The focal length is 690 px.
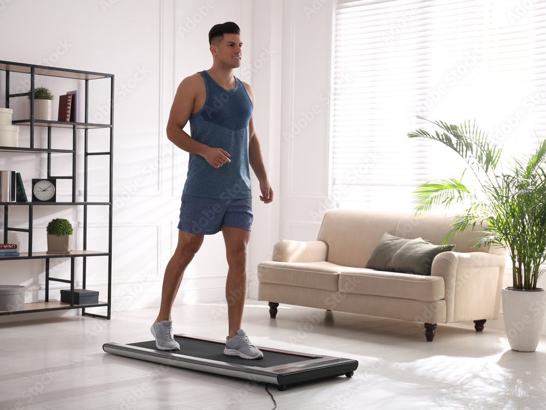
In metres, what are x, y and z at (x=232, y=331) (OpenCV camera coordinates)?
(-0.21, 0.65, 3.55)

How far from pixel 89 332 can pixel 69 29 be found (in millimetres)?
2420

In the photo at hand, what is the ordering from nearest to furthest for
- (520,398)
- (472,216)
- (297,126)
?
(520,398), (472,216), (297,126)

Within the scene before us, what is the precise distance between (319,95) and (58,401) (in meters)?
4.27

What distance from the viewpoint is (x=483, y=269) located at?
192 inches

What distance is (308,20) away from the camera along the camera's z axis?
6.62 m

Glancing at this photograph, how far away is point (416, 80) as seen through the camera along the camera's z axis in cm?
589

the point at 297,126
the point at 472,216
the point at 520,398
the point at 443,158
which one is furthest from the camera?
the point at 297,126

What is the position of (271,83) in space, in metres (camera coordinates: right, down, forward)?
(-0.02, -1.18, 6.74)

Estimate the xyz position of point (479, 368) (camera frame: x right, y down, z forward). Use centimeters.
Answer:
(115, 91, 382)

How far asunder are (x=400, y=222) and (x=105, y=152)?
7.84ft

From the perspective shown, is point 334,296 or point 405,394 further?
point 334,296

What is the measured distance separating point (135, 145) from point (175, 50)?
0.98 m

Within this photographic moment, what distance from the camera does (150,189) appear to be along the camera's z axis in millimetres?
6149

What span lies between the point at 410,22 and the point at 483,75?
0.88m

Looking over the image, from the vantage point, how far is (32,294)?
17.6 ft

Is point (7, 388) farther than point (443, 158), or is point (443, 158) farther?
point (443, 158)

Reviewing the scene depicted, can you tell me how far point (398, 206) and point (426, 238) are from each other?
70cm

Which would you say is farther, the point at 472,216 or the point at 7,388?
the point at 472,216

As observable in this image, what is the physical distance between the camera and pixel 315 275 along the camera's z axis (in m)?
5.14

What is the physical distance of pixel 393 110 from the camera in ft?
19.7

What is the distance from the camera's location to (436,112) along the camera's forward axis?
5.75 m

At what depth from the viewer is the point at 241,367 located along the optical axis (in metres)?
3.29
